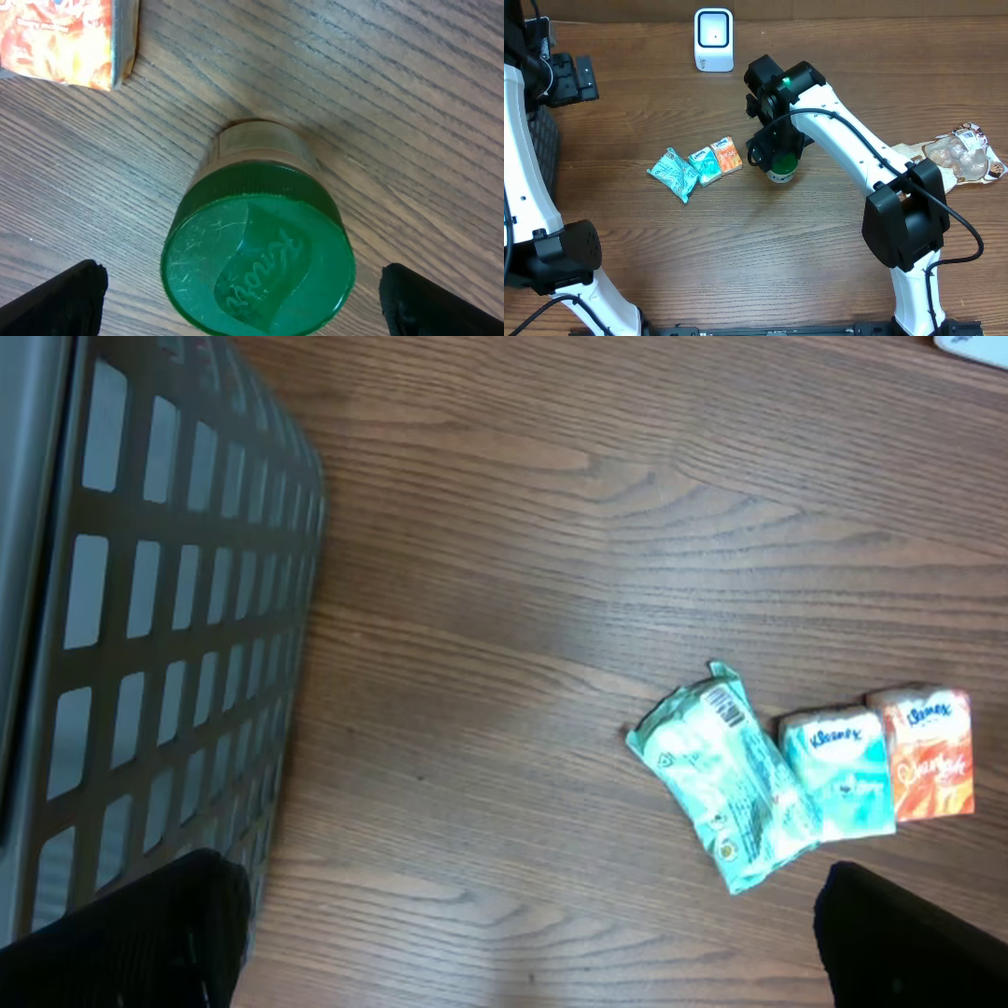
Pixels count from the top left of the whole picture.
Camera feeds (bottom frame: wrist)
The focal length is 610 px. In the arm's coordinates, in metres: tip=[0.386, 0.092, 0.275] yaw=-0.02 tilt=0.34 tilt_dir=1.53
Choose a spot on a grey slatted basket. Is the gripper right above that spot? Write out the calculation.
Grey slatted basket: at (134, 617)
Going straight down, the gripper lands at: (524, 675)
Error right in the picture ≈ -0.101 m
Error up in the picture ≈ 0.040 m
Picture right, in the arm's axes = (cos(yaw), sin(yaw)) = (cos(-0.02), sin(-0.02)) = (1.000, -0.020)
Picture up, in the arm's axes = (-sin(yaw), cos(yaw)) = (0.020, 1.000)
Move = error right × picture right + error up × picture up = -0.101 × (1.000, -0.020) + 0.040 × (0.020, 1.000) = (-0.100, 0.042) m
Target = tip + move = (0.386, 0.092) + (-0.100, 0.042) = (0.286, 0.134) m
Distance to move = √((-0.100)² + 0.042²) = 0.108 m
Lined up (within 0.02 m)? 0.108 ≥ 0.02, so no
